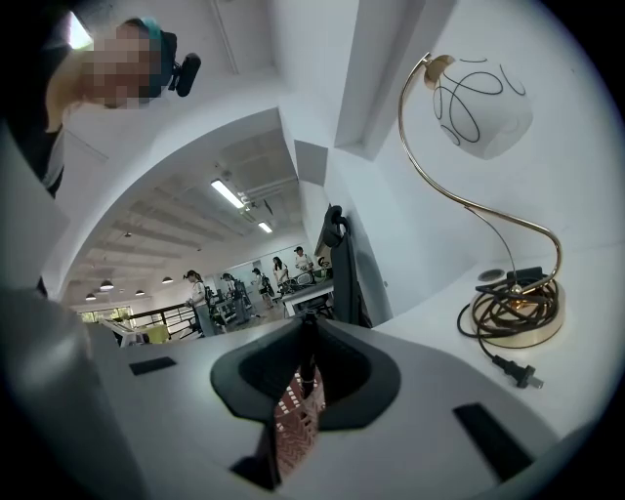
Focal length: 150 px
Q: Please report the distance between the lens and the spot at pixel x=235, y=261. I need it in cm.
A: 453.4
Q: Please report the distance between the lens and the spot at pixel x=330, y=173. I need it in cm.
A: 84.2
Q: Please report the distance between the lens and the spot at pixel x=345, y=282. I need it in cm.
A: 61.8
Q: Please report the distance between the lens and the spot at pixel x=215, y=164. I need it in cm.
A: 230.3
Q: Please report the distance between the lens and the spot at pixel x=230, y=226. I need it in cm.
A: 445.6
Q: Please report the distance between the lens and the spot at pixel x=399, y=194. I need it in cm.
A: 59.9
